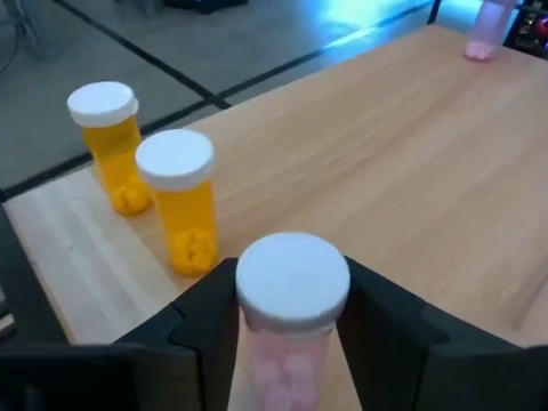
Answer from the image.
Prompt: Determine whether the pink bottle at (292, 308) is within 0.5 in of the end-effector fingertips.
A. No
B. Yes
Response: A

